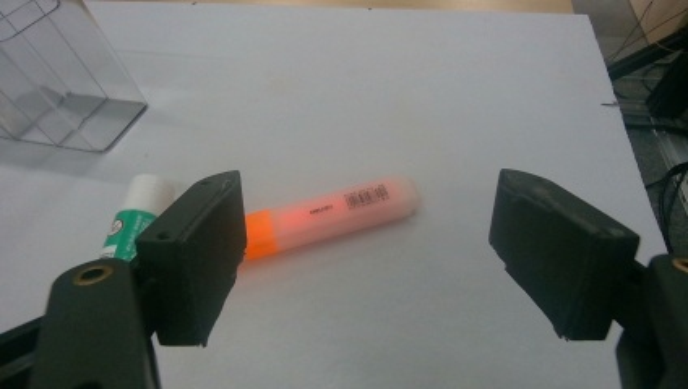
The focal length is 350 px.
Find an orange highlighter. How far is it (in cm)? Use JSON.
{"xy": [333, 214], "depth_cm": 18.7}
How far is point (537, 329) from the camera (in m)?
0.158
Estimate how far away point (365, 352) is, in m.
0.159
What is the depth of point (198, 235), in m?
0.073
